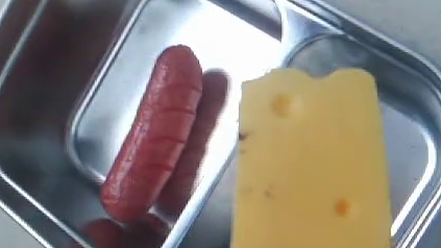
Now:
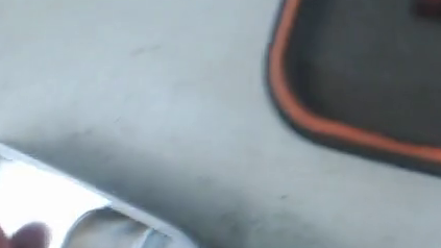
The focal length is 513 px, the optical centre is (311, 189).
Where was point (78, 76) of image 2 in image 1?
out of view
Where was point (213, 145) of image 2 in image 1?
[430, 6]
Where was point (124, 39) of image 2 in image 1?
out of view
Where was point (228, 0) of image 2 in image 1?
out of view
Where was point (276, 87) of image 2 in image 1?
out of view
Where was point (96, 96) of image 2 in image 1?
out of view
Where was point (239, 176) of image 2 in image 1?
out of view
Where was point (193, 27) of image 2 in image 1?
out of view
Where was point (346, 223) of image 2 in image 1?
out of view
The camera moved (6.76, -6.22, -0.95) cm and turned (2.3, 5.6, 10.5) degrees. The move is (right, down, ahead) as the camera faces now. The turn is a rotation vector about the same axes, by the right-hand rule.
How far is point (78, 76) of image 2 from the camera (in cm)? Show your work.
In image 1: out of view, so can't triangulate
Depth by eye ~ 28.5 cm
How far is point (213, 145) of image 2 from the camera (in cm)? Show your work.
In image 1: (430, 6)
Lens distortion: small
Corrected for the turn = (430, 6) rotated by (-2.3, -5.6, -10.5) degrees = (345, 18)
Parallax in x = 345 - 213 = 132 px
Pixels from centre = 345 - 311 = 34 px
Depth = (focal length * move right - pixels from centre * move ahead) / parallax = (513 * 6.76 - 34 * (-0.95)) / 132 = (3467.88 - (-32.3)) / 132 = 3500.18 / 132 = 26.5 cm
